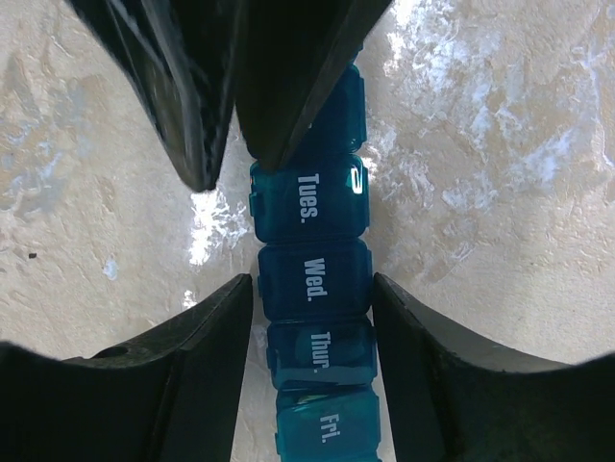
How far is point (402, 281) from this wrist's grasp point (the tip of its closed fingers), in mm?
39

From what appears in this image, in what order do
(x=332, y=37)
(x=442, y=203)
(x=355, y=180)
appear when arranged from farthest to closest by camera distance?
1. (x=442, y=203)
2. (x=355, y=180)
3. (x=332, y=37)

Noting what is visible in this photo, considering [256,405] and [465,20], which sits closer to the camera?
[465,20]

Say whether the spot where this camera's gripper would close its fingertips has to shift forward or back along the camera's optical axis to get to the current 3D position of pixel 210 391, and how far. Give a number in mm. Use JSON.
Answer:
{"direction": "back", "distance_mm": 63}

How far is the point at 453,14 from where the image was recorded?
139 mm

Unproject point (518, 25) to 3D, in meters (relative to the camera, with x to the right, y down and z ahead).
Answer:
(0.076, -0.079, 0.140)

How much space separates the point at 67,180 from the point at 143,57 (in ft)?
0.36

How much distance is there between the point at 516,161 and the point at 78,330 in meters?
0.20

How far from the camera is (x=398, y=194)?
152 millimetres

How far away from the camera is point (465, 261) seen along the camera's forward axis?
0.16m

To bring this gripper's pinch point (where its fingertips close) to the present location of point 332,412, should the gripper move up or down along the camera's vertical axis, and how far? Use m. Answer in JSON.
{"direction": "down", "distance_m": 0.047}

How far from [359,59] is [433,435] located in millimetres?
127

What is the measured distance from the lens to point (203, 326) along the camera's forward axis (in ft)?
0.30

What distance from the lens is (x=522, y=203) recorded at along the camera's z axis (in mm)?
153

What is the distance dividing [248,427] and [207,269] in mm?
76

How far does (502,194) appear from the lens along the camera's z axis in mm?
152

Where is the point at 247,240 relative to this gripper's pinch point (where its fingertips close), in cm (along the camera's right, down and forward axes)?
(-2.6, -1.7, 0.6)

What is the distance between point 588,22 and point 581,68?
16mm

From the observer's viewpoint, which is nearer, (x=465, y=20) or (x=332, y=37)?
(x=332, y=37)

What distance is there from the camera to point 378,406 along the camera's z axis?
14.3 cm

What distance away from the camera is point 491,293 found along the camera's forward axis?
0.16 m

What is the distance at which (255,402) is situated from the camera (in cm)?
16.9

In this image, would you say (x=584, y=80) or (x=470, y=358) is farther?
(x=584, y=80)

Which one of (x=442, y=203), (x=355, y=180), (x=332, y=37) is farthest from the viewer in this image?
(x=442, y=203)

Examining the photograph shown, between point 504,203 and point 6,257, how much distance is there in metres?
0.21

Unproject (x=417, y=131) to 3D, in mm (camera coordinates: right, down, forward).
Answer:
(40, -41, 147)

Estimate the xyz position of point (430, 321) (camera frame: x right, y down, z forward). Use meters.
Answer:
(0.029, 0.021, 0.095)
